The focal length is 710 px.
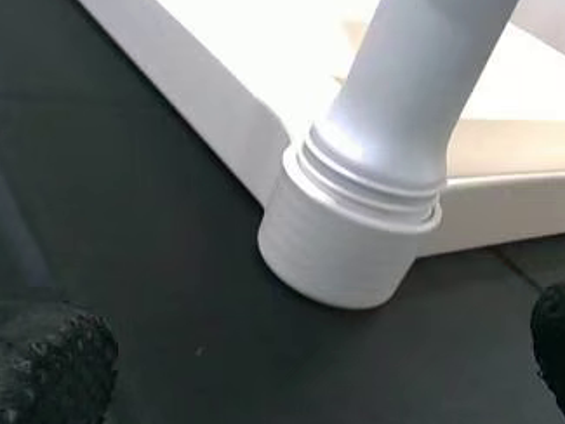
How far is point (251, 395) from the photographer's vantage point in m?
0.195

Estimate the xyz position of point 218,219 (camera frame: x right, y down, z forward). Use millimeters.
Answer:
(-24, 3, 266)

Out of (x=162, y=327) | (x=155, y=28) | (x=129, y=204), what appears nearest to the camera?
(x=162, y=327)

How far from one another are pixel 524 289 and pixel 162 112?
0.590 feet

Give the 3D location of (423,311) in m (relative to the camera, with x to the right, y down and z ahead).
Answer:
(0.053, 0.037, 0.263)

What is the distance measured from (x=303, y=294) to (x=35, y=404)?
175 mm

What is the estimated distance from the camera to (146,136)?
30.3cm

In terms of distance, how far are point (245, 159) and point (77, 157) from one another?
64 mm

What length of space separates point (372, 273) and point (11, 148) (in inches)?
5.41

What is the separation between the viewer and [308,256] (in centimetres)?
23.2

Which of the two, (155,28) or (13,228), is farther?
(155,28)

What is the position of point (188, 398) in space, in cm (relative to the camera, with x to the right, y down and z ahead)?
(-2.5, 5.0, 18.6)

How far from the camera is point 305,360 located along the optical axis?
0.216 meters

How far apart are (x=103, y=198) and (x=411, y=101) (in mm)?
113

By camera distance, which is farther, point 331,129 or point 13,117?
point 13,117

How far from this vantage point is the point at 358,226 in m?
0.221

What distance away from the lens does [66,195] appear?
245 mm

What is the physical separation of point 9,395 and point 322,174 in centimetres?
16.3

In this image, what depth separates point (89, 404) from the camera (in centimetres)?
8.8

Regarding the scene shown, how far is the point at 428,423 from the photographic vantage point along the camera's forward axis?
0.211 meters

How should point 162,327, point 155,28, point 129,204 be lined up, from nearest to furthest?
point 162,327 → point 129,204 → point 155,28

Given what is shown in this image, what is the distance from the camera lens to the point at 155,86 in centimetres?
34.9

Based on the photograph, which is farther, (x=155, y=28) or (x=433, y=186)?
(x=155, y=28)
